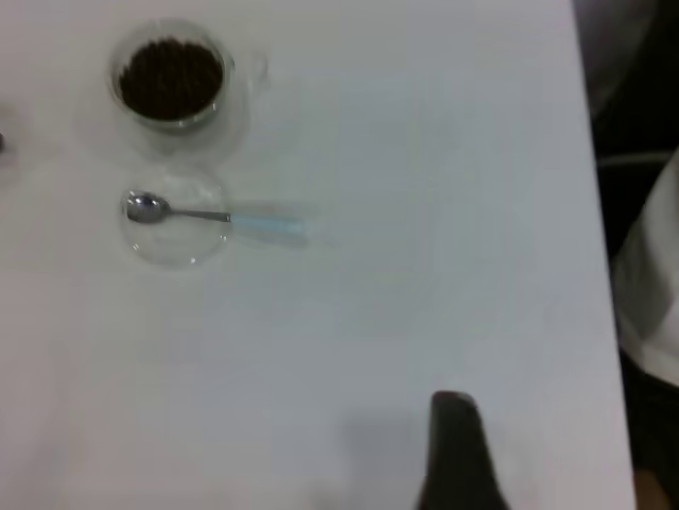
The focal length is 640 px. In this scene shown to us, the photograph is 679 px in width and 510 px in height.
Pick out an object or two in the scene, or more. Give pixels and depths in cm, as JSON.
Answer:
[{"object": "blue spoon", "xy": [213, 218], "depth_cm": 51.8}]

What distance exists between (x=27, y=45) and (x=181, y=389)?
0.319 meters

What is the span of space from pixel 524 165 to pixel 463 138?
5.6 cm

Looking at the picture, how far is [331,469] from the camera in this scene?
0.474 m

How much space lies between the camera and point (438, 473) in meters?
0.094

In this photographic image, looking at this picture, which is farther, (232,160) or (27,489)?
(232,160)

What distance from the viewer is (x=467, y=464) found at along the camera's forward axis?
0.096 metres

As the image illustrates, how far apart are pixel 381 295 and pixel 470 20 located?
0.880ft

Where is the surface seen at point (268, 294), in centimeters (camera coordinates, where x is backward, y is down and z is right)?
(-50.4, 2.6, -5.1)

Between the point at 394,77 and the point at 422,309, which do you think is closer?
the point at 422,309

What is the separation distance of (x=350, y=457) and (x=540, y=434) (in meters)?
0.145

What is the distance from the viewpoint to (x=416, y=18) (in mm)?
581

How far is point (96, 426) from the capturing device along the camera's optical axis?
1.541 ft

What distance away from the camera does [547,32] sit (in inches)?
23.06

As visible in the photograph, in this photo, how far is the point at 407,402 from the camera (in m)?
0.490

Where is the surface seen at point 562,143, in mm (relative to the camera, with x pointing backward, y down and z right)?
(-557, -100, 196)

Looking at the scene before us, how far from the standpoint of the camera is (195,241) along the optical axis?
51.2cm
